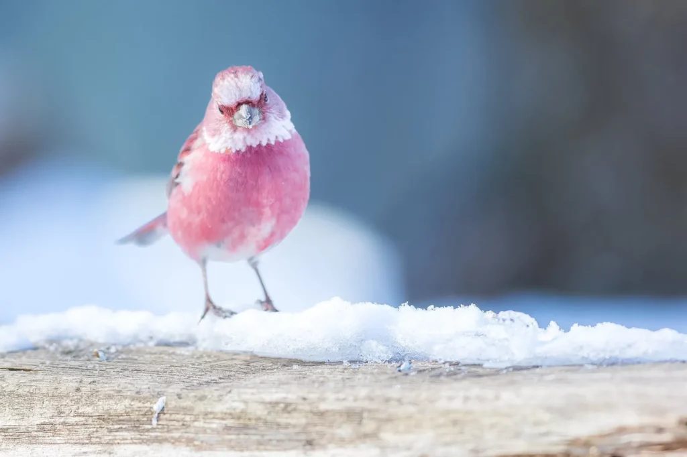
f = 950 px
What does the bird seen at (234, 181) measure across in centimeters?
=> Around 5.5 centimetres, I'd say.
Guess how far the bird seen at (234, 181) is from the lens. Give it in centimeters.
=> Around 37.9 centimetres.
